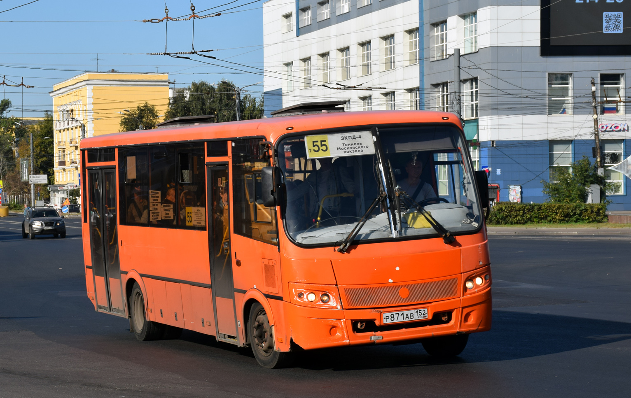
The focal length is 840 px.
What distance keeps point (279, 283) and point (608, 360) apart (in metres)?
3.42

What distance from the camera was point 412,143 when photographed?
835cm

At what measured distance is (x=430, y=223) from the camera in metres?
8.02

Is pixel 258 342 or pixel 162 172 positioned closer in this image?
pixel 258 342

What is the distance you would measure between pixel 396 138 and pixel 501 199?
4108cm

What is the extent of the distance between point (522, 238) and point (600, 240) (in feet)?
10.2

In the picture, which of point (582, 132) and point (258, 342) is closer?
point (258, 342)

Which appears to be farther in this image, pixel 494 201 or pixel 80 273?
pixel 494 201

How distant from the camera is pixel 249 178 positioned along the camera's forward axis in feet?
28.2

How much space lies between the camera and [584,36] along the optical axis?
161 ft

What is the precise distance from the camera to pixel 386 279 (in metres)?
7.74

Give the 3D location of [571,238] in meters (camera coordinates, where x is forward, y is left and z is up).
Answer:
(31.25, -9.46, -1.46)

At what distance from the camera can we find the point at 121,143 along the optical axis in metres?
11.7

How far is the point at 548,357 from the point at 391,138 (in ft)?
9.28

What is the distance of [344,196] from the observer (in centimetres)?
798

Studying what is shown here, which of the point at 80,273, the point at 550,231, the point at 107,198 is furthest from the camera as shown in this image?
the point at 550,231

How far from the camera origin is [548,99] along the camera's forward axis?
48.8 m

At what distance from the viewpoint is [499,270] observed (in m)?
20.1

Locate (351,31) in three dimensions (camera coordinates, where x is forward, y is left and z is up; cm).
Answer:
(5828, -252, 1154)

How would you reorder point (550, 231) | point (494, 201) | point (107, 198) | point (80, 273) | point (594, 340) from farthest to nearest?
1. point (494, 201)
2. point (550, 231)
3. point (80, 273)
4. point (107, 198)
5. point (594, 340)

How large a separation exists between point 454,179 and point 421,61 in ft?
149

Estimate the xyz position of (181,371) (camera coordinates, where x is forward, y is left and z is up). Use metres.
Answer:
(8.58, 1.37, -1.76)

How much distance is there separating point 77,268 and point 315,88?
4046cm
